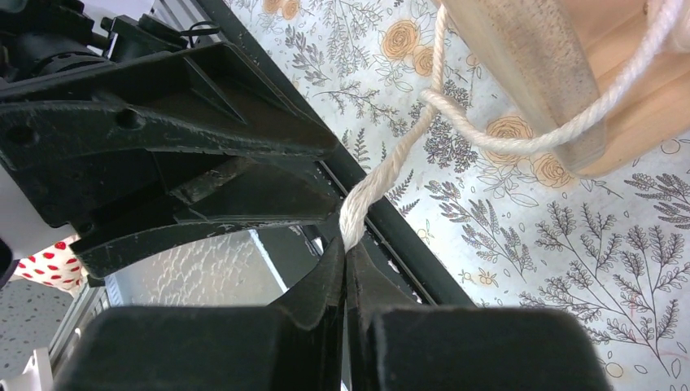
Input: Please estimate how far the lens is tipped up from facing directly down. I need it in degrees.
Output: 36 deg
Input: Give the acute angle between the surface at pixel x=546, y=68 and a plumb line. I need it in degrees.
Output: 30 deg
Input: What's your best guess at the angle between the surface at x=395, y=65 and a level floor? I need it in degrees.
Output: 0 deg
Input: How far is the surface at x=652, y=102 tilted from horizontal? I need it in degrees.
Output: 1 deg
